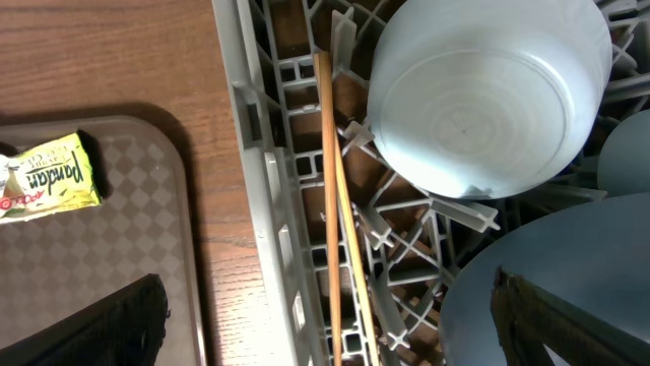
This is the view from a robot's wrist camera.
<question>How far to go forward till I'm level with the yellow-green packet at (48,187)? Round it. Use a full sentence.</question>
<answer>The forward distance from the fingertips along the gripper's pointing direction to the yellow-green packet at (48,187) is 15 centimetres.</answer>
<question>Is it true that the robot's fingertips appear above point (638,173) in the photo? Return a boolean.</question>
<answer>False.</answer>
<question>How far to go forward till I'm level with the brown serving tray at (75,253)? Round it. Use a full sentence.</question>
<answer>The forward distance from the fingertips along the gripper's pointing direction to the brown serving tray at (75,253) is 14 centimetres.</answer>
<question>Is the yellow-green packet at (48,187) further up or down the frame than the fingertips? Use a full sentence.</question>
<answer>The yellow-green packet at (48,187) is further up in the frame.</answer>
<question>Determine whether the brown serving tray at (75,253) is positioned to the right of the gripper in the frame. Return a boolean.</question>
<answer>False</answer>
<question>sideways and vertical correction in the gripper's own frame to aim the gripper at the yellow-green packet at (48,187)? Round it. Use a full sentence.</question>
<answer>To line the gripper up with the yellow-green packet at (48,187) in its own frame, it should move 21 centimetres to the left and 4 centimetres down.</answer>
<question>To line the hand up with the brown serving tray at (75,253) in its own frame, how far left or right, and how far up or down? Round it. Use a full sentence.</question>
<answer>Aligning the claw with the brown serving tray at (75,253) in the end effector's frame takes 20 centimetres to the left and 9 centimetres down.</answer>
